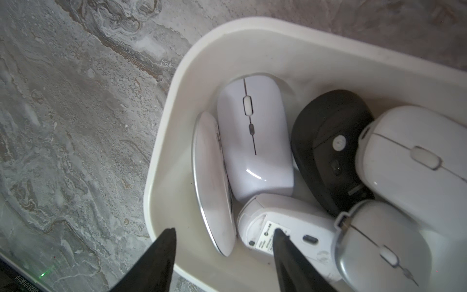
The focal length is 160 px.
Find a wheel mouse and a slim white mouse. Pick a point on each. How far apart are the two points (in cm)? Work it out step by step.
Wheel mouse: pixel (252, 142), depth: about 13.6 cm
Slim white mouse: pixel (209, 177), depth: about 11.8 cm
Offset across the image: about 4.1 cm
Depth offset = 13.6 - 11.8 = 1.8 cm
Distance = sqrt(offset across the image^2 + depth offset^2) = sqrt(4.1^2 + 1.8^2) = 4.5 cm
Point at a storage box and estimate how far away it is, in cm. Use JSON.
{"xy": [252, 28], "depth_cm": 8.8}
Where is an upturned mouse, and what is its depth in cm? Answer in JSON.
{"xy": [303, 222], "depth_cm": 12.5}
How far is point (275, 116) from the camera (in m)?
0.133
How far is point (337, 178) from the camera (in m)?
0.115
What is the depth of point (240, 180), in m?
0.139
